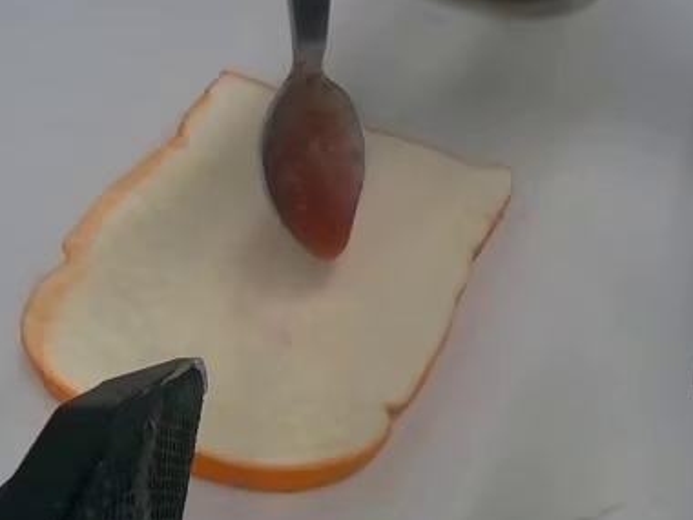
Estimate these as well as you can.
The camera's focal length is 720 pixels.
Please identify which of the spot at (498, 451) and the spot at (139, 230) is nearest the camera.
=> The spot at (498, 451)
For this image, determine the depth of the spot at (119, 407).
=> 3.0 in
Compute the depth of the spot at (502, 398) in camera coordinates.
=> 7.5 in
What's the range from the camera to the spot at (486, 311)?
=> 8.4 in
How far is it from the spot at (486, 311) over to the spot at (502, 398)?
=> 1.2 in
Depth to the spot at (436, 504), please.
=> 6.7 in
